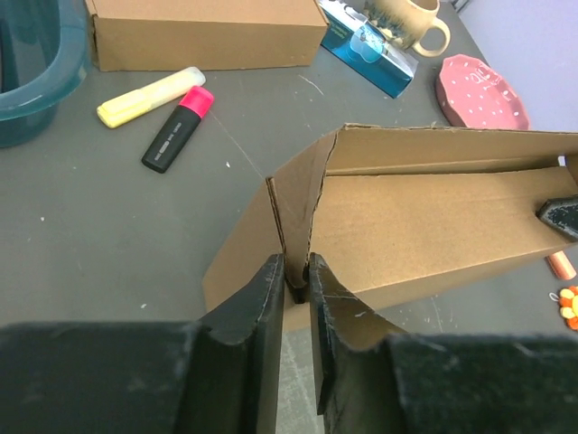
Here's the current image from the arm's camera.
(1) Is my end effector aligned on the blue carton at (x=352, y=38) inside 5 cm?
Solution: Nope
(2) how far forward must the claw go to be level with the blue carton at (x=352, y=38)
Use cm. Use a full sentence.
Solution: The along-axis distance from the fingertips to the blue carton at (x=352, y=38) works out to 42.3 cm.
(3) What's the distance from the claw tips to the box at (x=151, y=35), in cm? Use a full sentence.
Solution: Distance from the claw tips to the box at (x=151, y=35) is estimated at 30.3 cm.
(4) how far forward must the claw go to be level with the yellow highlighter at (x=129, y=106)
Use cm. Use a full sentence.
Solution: The axial distance from the jaws to the yellow highlighter at (x=129, y=106) is 21.1 cm.
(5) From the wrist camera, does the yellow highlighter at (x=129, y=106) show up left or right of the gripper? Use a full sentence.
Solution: Compared with the jaws, the yellow highlighter at (x=129, y=106) is off to the left.
